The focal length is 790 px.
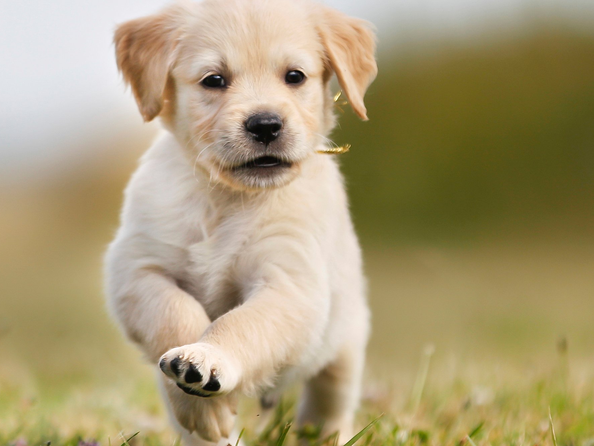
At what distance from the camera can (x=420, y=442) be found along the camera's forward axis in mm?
3062

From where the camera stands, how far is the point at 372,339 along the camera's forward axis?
844 centimetres

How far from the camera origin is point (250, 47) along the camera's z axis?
2.81 m

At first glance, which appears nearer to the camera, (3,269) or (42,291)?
(42,291)

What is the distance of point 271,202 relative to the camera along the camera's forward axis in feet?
9.28

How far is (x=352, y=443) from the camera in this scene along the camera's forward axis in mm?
2408

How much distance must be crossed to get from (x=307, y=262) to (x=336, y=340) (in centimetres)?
63

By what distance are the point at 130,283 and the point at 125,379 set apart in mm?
2709

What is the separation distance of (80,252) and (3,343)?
8.72 metres

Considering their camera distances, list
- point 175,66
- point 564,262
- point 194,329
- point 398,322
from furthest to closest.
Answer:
point 564,262 > point 398,322 > point 175,66 > point 194,329

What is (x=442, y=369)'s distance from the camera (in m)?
4.77

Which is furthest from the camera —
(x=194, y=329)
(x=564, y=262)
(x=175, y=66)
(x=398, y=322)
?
(x=564, y=262)

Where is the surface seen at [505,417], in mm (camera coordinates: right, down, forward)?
(881, 818, 3369)

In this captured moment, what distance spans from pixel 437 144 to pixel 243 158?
1073cm

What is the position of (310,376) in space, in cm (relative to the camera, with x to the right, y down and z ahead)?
(5, 63, 328)

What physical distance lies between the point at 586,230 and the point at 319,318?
10652mm

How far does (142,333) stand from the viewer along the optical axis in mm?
2570

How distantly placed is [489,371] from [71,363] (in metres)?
2.97

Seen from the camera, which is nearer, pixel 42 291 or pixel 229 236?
pixel 229 236

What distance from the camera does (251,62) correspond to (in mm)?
2816

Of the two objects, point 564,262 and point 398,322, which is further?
point 564,262

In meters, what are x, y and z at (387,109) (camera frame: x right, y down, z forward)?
(1.52, -1.90, 13.19)

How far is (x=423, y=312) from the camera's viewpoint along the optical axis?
33.5ft
